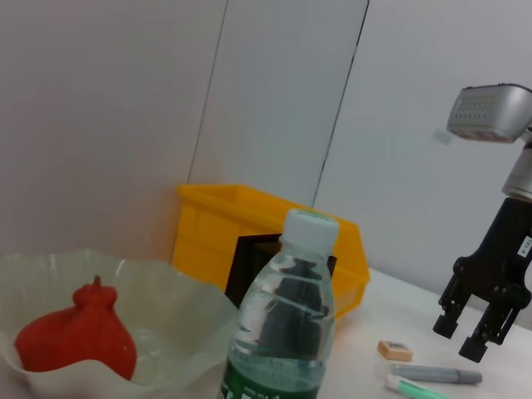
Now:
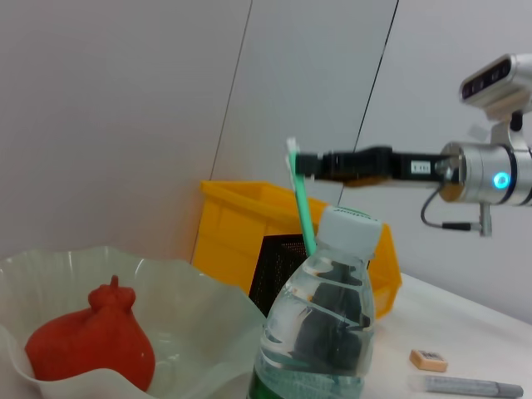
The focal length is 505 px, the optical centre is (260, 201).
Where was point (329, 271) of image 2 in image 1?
[292, 267]
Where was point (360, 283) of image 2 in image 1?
[320, 277]
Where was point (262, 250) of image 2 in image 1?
[237, 250]
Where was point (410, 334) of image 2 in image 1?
[378, 326]
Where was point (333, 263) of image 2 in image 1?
[296, 259]
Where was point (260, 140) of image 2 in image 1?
[236, 144]
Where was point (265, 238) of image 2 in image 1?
[240, 238]
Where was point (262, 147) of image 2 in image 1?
[237, 151]
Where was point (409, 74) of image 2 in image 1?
[378, 79]
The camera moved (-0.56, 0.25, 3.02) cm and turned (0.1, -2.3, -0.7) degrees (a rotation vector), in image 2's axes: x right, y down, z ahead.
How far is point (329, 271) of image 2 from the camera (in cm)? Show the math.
Same point in image 1: (292, 267)
Lens distortion: small
With the camera's turn undone = (292, 267) rotated by (-0.1, 2.3, 0.7) degrees = (312, 269)
Disparity in x = 312 - 329 = -17 px
Pixels from centre = 312 - 260 = 52 px
Depth = (focal length * move right - pixels from centre * move ahead) / disparity = (505 * (-0.56) - 52 * 3.02) / (-17) = (-282.8 - 157.04) / (-17) = -439.84 / (-17) = 25.9 cm
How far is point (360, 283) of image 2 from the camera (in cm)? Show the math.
Same point in image 1: (320, 277)
Lens distortion: small
With the camera's turn undone = (320, 277) rotated by (-0.1, 2.3, 0.7) degrees = (340, 279)
Disparity in x = 340 - 360 = -20 px
Pixels from centre = 340 - 260 = 80 px
Depth = (focal length * move right - pixels from centre * move ahead) / disparity = (505 * (-0.56) - 80 * 3.02) / (-20) = (-282.8 - 241.6) / (-20) = -524.4 / (-20) = 26.2 cm
